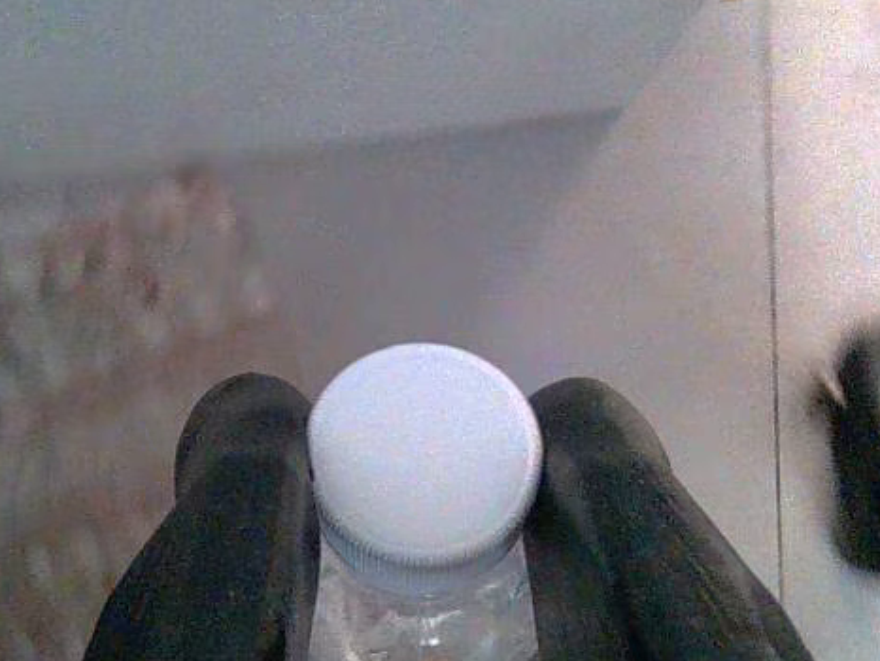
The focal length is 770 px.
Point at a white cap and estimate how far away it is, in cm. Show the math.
Pixel: (422, 433)
Endpoints: (412, 343), (443, 591)
Apparent span = sqrt((443 - 412)^2 + (591 - 343)^2) = 250 px
Physical span: about 2.9 cm
Distance from the camera = focal length * physical span / apparent span = 770 * 2.9 / 250 = 8.9 cm
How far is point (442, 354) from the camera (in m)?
0.09
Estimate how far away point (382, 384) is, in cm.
8.9
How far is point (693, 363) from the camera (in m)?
0.61
